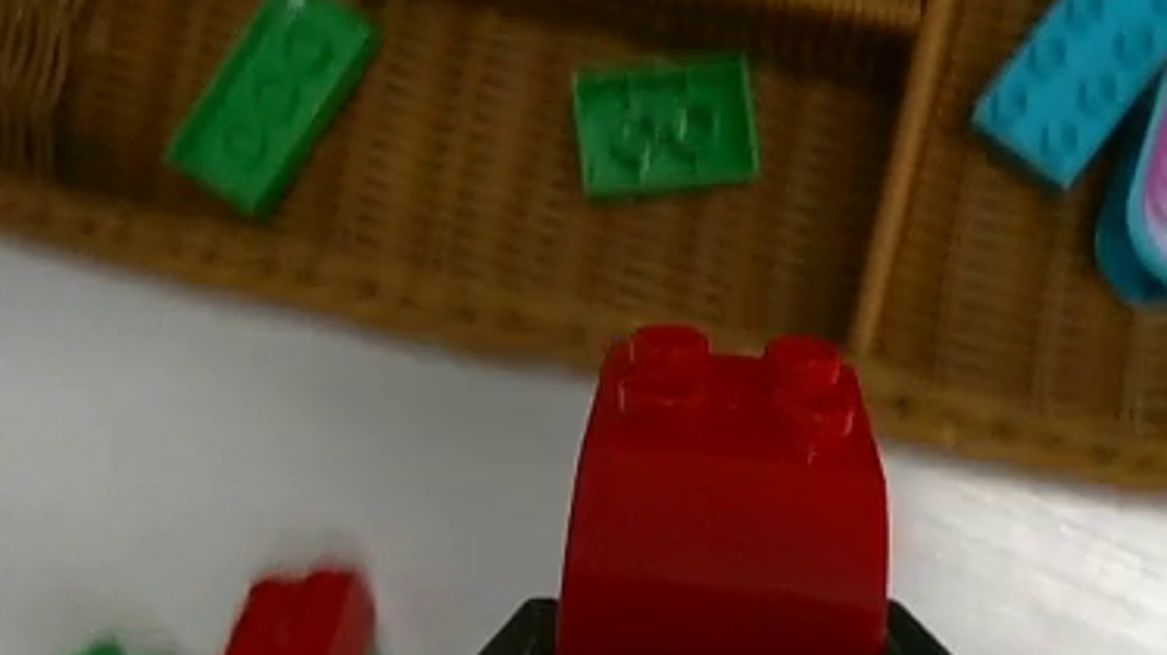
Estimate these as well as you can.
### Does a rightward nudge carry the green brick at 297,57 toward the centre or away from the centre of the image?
toward the centre

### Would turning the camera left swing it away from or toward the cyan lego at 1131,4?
away from

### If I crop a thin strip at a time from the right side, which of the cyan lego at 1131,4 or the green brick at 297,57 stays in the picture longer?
the green brick

